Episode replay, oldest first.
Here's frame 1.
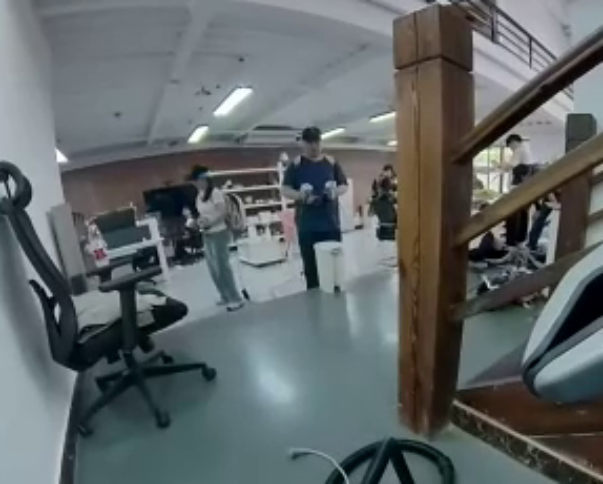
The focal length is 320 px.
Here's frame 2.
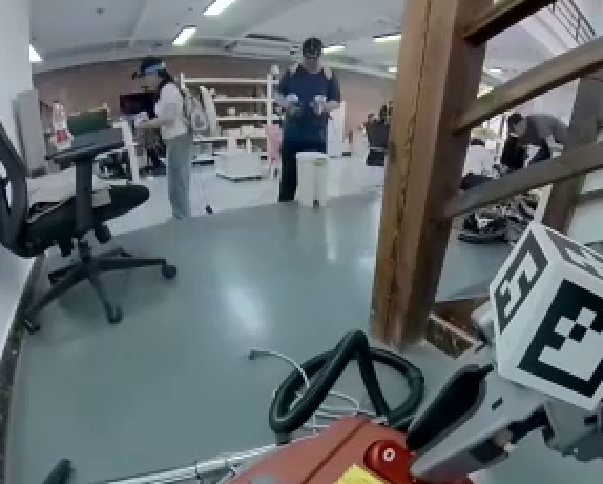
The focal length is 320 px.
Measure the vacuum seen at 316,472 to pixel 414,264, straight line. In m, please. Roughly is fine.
about 0.7 m
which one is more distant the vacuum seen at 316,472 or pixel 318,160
pixel 318,160
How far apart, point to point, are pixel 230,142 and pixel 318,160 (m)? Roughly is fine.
about 3.7 m
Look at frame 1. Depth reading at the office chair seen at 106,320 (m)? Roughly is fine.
about 1.2 m
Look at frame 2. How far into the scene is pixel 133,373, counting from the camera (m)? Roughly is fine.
about 0.9 m
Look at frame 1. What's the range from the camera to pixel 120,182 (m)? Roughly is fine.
about 6.4 m
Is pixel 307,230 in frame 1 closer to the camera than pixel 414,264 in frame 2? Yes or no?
no
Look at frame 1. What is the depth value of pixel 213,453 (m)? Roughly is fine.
about 1.0 m
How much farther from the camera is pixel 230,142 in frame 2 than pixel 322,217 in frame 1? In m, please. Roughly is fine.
2.9 m
